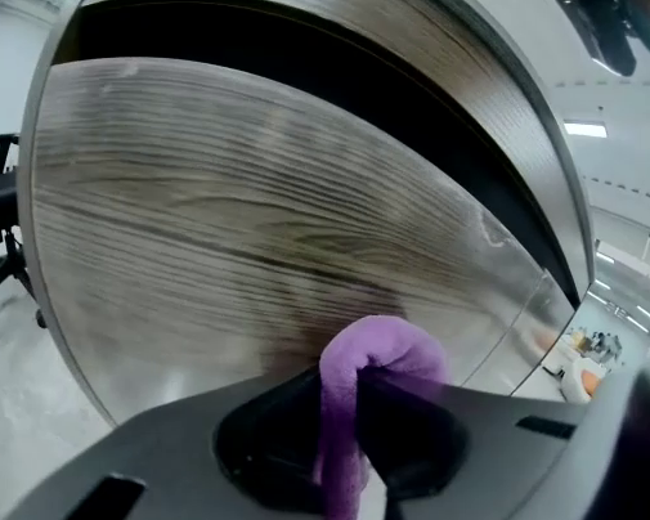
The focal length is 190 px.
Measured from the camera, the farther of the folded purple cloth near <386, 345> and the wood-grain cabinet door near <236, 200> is the folded purple cloth.
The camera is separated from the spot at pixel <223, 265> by 6.9 cm.
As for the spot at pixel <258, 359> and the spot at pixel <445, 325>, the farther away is the spot at pixel <445, 325>.
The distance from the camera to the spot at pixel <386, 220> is 7.8 cm.
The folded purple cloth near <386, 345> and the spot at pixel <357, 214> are 6.5 cm apart.
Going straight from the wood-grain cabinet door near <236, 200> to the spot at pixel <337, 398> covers 9.8 cm.
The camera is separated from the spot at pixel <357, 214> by 7.4 cm.
